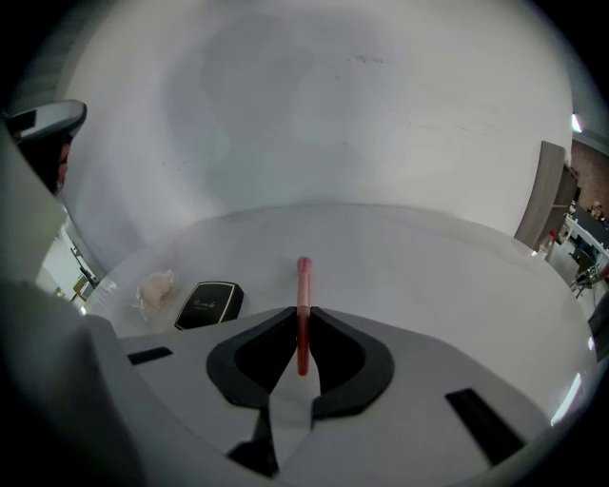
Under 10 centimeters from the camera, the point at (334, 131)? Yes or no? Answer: no
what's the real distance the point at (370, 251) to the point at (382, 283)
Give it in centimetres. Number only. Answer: 5.9
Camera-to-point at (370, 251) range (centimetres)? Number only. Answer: 21.5
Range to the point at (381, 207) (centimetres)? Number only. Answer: 31.8
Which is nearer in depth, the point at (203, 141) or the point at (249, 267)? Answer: point at (249, 267)
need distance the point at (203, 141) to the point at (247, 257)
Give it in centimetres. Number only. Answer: 31.4
